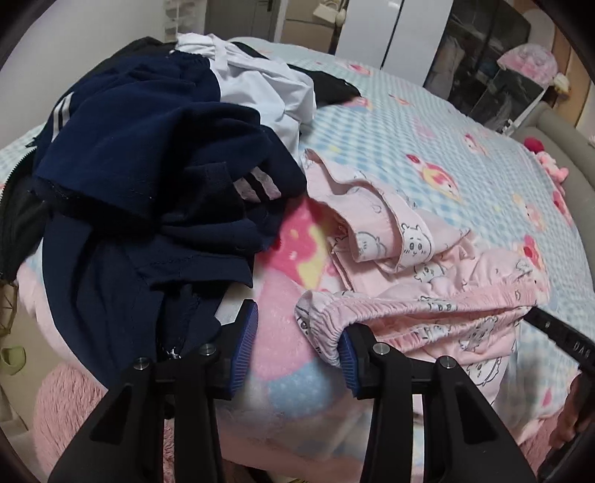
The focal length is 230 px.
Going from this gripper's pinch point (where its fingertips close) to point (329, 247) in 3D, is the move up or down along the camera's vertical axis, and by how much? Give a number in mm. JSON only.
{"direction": "up", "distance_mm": 34}

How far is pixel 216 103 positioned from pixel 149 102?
0.145 ft

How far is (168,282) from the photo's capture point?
0.10 meters

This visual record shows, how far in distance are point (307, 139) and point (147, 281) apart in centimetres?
29.3

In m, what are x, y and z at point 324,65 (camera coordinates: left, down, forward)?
(-0.135, -0.749, 0.720)

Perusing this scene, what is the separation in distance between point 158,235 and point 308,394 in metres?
0.11

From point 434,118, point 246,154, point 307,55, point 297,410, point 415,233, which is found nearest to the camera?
point 297,410

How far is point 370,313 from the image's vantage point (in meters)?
0.10

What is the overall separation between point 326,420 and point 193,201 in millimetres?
139

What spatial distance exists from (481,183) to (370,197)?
47.2 cm

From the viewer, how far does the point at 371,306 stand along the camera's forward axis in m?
0.10

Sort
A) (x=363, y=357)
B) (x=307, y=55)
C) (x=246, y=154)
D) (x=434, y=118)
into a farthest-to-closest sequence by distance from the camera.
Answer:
(x=307, y=55), (x=434, y=118), (x=246, y=154), (x=363, y=357)

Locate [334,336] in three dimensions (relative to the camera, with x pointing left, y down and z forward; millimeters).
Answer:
(-19, 40, 95)

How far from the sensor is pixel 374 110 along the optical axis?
49.7 cm

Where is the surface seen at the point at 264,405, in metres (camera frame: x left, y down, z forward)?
(0.013, 0.080, 0.094)

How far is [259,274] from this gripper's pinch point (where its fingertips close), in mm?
29

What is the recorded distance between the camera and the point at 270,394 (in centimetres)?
9.7

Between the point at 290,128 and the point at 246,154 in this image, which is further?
the point at 290,128

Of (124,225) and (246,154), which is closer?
(124,225)

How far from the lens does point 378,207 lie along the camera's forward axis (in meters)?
0.17

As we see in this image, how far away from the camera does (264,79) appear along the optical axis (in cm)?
23.7

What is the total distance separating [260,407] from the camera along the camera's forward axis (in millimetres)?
93

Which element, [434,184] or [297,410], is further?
[434,184]

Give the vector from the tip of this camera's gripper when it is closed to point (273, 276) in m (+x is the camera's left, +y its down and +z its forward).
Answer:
(0.011, -0.015, 0.017)

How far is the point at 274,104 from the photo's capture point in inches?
9.22

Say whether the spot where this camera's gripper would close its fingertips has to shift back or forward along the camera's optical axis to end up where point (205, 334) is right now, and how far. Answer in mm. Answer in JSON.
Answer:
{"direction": "back", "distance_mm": 35}

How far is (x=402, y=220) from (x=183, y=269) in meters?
0.15
